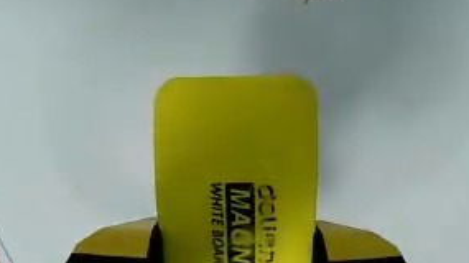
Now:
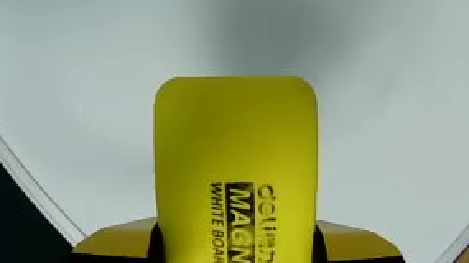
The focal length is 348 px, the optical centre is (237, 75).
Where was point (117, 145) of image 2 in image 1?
[33, 166]
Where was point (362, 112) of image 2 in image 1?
hidden
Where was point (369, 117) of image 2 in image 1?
hidden
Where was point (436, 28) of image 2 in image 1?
[374, 138]
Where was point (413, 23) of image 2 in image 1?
[345, 127]
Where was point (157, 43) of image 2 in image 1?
[83, 87]
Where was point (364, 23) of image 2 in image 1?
hidden
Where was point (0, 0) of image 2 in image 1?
out of view
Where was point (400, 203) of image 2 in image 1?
out of view
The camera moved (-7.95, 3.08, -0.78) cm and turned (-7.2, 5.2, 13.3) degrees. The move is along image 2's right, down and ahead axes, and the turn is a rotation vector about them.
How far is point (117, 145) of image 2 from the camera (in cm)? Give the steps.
Match in image 1: (33, 166)
Lens distortion: too large to triangulate
Estimated depth ≈ 24.0 cm
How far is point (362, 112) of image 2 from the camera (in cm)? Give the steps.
Match in image 1: hidden, so can't triangulate
Estimated depth ≈ 23.8 cm
